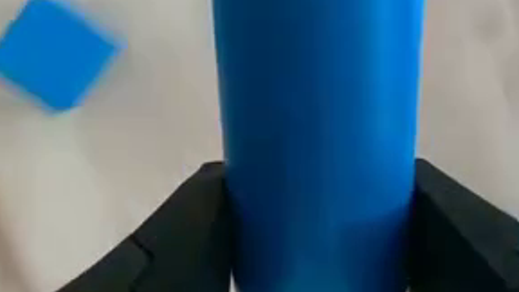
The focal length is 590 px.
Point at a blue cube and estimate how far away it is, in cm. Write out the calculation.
Location: (51, 47)
Edges: (11, 22), (96, 85)
Size in the image = √((96 - 11)² + (85 - 22)²) = 106 px
Actual size ≈ 3.7 cm
Depth = focal length · actual size / size in the image = 590 · 3.7 / 106 = 20.6 cm
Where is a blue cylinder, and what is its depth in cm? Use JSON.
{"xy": [319, 103], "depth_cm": 7.5}
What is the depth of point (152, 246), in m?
0.072
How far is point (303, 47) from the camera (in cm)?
7.2
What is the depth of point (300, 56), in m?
0.073
